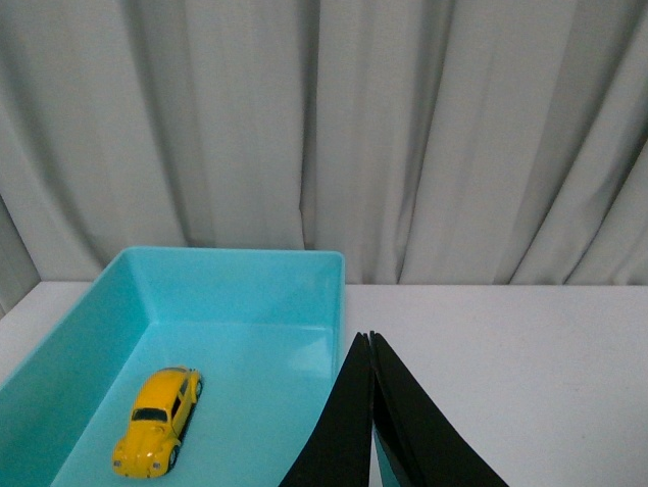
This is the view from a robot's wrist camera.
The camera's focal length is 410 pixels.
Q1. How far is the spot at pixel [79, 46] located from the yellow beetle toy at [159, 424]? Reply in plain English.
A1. The real-world distance between the spot at pixel [79, 46] and the yellow beetle toy at [159, 424] is approximately 13.9 inches.

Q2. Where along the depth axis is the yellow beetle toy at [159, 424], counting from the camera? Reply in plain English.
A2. Relative to the camera, the yellow beetle toy at [159, 424] sits at a depth of 12.9 inches.

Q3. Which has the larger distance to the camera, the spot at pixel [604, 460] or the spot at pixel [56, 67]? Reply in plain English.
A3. Between the spot at pixel [604, 460] and the spot at pixel [56, 67], the one lying at greater depth is the spot at pixel [56, 67].

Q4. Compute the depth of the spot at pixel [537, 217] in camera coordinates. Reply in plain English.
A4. The spot at pixel [537, 217] lies at roughly 19.8 inches from the camera.

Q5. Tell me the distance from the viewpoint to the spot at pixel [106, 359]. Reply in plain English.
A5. Judging by eye, the spot at pixel [106, 359] is 15.5 inches from the camera.

